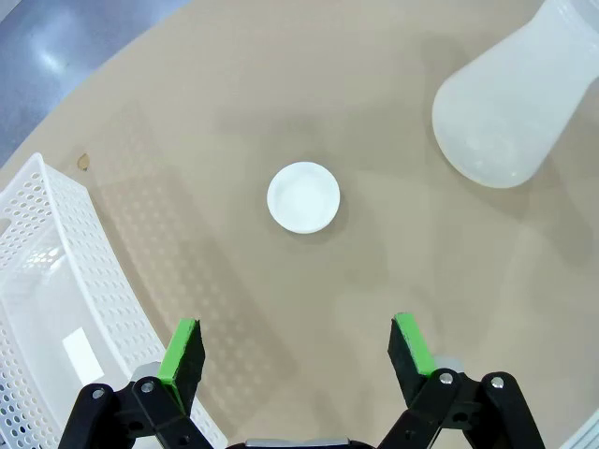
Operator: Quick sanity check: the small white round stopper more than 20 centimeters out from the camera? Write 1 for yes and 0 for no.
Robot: 1
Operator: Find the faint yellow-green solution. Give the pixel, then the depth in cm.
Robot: I'd need a view that shows the faint yellow-green solution, and this one doesn't.
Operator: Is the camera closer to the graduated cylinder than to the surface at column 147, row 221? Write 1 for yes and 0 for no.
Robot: I don't see the graduated cylinder anywhere in the frame.
